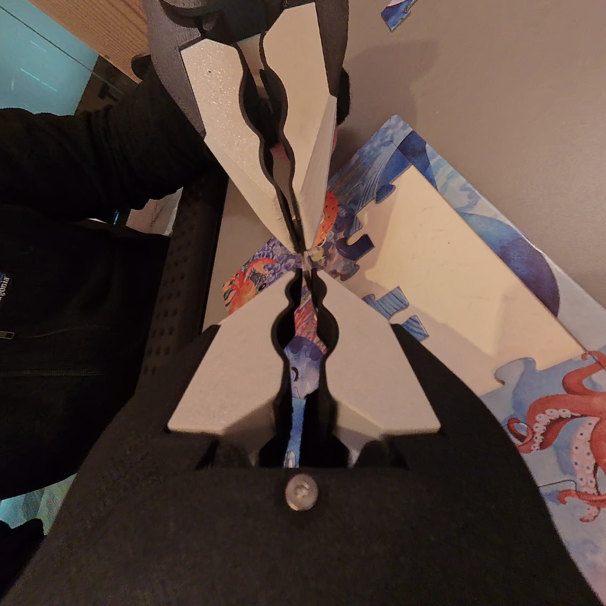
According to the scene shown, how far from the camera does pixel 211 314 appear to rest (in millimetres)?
302

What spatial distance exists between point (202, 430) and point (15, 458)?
0.345 meters

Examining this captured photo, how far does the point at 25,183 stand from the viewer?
31.2 centimetres

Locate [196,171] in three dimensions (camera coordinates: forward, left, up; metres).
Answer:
(0.370, 0.142, 0.175)

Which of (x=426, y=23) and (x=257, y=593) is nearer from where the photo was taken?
(x=257, y=593)

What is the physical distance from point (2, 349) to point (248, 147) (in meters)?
0.315

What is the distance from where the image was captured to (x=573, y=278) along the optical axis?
0.114 metres

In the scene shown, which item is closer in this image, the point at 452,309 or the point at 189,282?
the point at 452,309

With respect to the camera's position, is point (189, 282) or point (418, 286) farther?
point (189, 282)

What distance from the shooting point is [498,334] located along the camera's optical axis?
126 millimetres

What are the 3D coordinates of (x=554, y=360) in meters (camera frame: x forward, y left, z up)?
(0.112, -0.101, -0.023)

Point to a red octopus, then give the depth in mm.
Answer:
(593,434), 100 mm

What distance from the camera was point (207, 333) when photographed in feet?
0.298

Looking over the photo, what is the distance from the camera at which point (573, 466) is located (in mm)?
101

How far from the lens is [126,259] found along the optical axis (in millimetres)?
367

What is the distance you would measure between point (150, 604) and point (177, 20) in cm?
19.2

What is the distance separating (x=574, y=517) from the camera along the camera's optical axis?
0.321 ft

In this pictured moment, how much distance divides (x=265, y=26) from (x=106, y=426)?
1.303 ft
